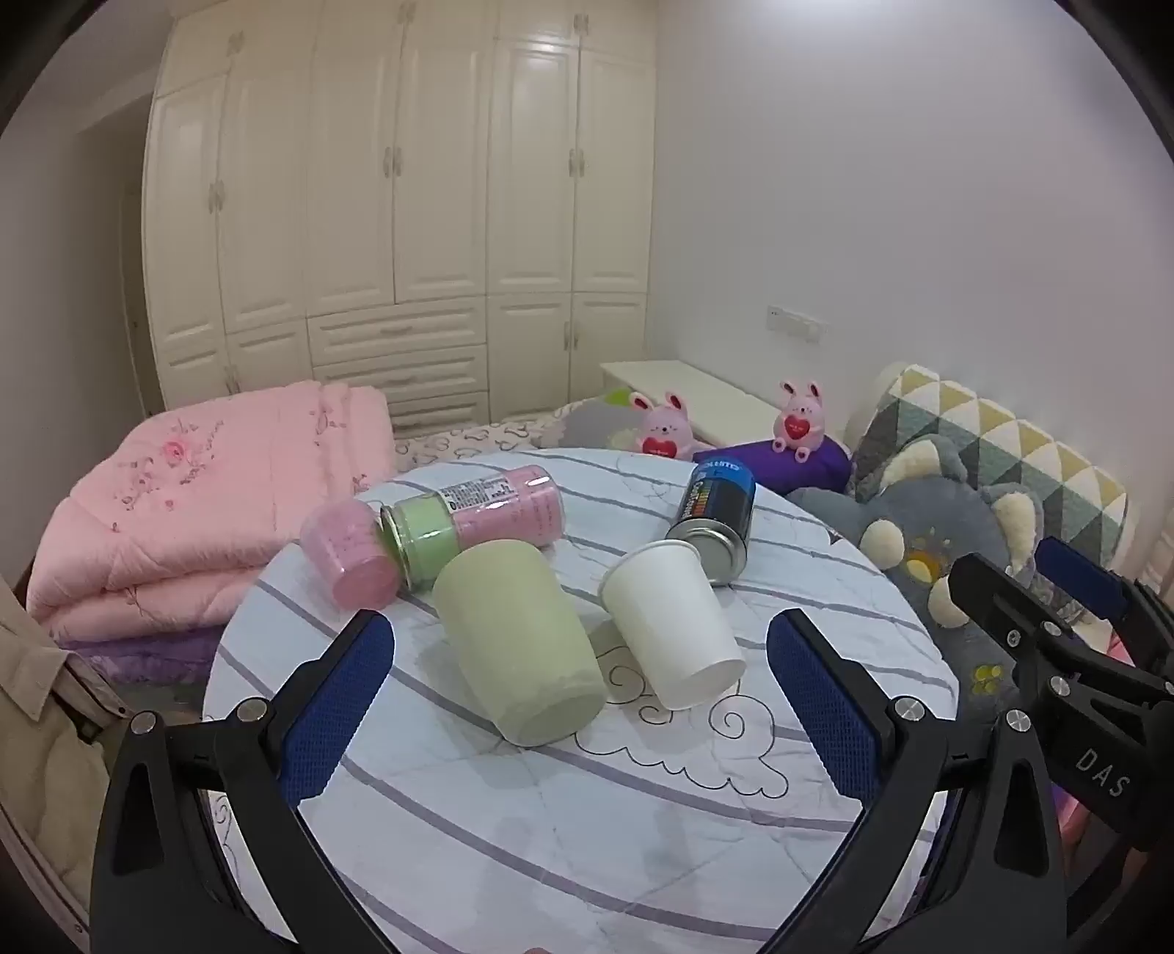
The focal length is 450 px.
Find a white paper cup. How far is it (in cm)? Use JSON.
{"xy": [662, 604], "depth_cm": 24.9}
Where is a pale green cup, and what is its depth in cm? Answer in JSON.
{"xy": [519, 641], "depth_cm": 21.6}
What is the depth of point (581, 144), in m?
1.603
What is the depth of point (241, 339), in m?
1.444
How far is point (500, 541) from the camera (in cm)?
26.0
